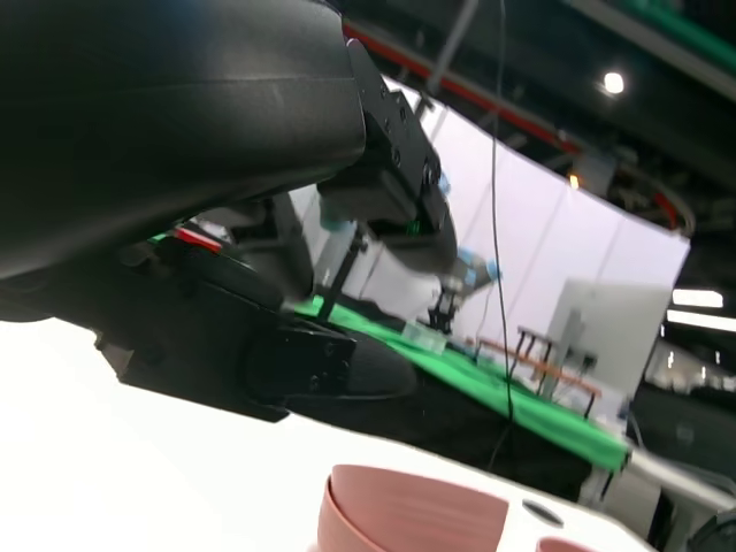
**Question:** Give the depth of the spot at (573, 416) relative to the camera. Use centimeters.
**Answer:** approximately 117.6 centimeters

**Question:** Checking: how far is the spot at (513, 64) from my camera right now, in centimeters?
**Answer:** approximately 295.4 centimeters

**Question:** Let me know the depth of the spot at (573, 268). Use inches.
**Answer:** approximately 92.3 inches

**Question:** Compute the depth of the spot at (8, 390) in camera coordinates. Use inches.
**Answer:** approximately 14.0 inches

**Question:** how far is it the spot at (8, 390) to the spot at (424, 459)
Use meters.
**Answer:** approximately 0.500 meters

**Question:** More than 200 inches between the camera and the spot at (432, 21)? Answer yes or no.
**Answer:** no

